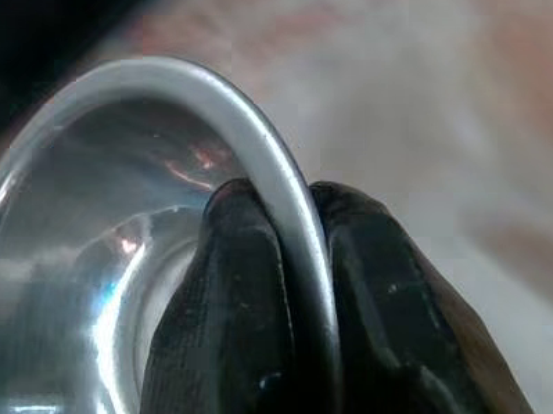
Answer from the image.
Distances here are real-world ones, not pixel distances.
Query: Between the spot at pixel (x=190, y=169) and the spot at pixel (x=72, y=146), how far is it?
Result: 3.0 centimetres
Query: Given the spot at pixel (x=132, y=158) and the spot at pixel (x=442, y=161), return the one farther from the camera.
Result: the spot at pixel (x=442, y=161)
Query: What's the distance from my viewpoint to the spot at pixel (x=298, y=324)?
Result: 7.2 centimetres
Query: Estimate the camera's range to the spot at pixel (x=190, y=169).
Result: 12.8 centimetres
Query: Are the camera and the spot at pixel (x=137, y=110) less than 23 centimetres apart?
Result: yes
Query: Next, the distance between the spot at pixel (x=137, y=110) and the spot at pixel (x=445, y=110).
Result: 18.2 centimetres
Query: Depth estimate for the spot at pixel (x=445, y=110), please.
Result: 25.9 centimetres
